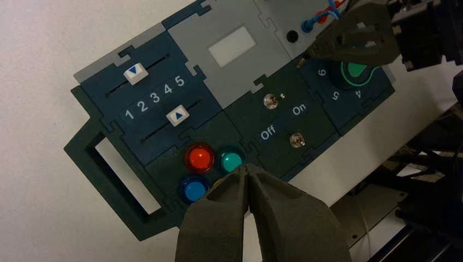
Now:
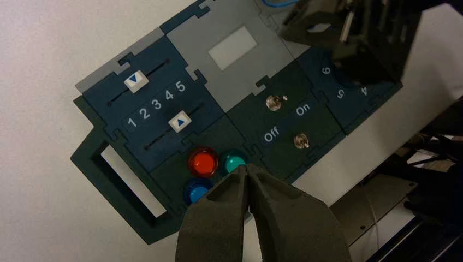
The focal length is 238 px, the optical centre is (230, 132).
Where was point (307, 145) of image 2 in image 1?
[303, 143]
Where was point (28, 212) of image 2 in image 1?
[13, 208]
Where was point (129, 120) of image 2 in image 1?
[127, 112]
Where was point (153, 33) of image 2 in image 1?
[154, 28]
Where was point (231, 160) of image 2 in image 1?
[227, 157]
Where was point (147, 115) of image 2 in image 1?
[145, 108]
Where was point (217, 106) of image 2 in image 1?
[215, 102]
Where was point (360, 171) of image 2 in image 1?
[353, 176]
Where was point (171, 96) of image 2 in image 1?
[169, 90]
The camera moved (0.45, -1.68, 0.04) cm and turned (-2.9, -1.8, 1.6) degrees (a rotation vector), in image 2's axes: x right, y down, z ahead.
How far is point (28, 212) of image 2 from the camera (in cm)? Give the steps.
Same point in image 1: (13, 208)
Lens distortion: small
Corrected for the turn = (13, 208) rotated by (2.9, 1.8, -1.6) degrees = (31, 199)
Parallax in y = 199 - 212 = -13 px
Pixels from centre = 199 - 132 = 67 px
Depth = (focal length * move down - pixels from centre * move ahead) / parallax = (238 * (-1.68) - 67 * 0.04) / (-13) = (-399.84 - 2.68) / (-13) = -402.52 / (-13) = 31.0 cm
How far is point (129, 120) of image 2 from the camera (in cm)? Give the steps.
Same point in image 1: (127, 112)
Lens distortion: small
Corrected for the turn = (127, 112) rotated by (2.9, 1.8, -1.6) degrees = (135, 103)
Parallax in y = 103 - 120 = -17 px
Pixels from centre = 103 - 132 = -29 px
Depth = (focal length * move down - pixels from centre * move ahead) / parallax = (238 * (-1.68) - (-29) * 0.04) / (-17) = (-399.84 - (-1.16)) / (-17) = -398.68 / (-17) = 23.5 cm
